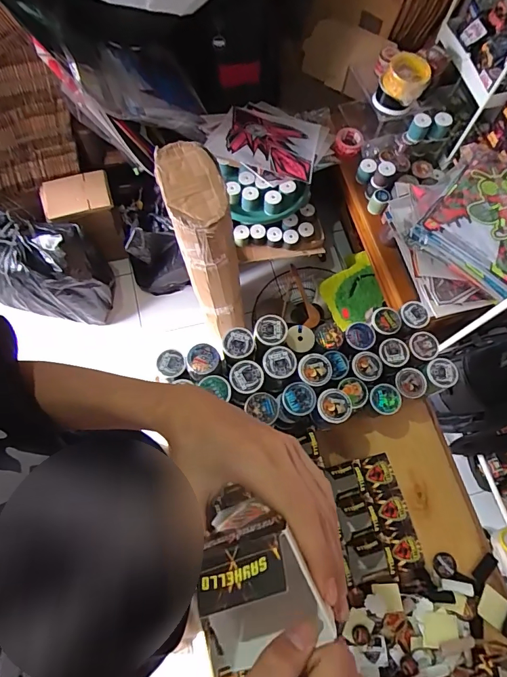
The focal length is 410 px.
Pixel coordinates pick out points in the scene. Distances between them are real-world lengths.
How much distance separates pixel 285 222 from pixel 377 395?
950 mm

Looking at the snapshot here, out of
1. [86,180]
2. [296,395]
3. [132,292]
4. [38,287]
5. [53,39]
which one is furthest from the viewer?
[132,292]

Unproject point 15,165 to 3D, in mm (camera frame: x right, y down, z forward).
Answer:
(-845, -612, 1469)

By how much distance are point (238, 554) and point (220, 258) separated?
878mm

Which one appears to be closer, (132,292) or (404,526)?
(404,526)

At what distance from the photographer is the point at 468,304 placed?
115.7 cm

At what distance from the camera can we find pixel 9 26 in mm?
1104

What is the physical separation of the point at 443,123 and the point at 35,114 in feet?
4.278

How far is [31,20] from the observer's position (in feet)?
3.520

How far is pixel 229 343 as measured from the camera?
2.263ft

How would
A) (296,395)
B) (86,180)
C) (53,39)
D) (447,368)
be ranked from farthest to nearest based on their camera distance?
1. (86,180)
2. (53,39)
3. (447,368)
4. (296,395)

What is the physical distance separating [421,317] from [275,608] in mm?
651

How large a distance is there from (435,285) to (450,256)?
89 mm

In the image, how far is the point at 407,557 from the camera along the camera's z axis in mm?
680

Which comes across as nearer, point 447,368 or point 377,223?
point 447,368

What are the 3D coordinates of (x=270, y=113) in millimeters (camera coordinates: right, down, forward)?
(66, -861, 1586)

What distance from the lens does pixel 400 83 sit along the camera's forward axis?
124.7 cm

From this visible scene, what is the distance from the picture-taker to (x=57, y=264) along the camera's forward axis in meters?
1.356

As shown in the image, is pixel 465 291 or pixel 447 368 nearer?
pixel 447 368

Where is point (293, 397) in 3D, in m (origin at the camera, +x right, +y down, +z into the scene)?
(0.064, 0.094, 0.656)

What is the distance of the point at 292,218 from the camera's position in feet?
4.971

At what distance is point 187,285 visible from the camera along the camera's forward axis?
5.659 ft

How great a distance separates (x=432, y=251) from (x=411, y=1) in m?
0.926
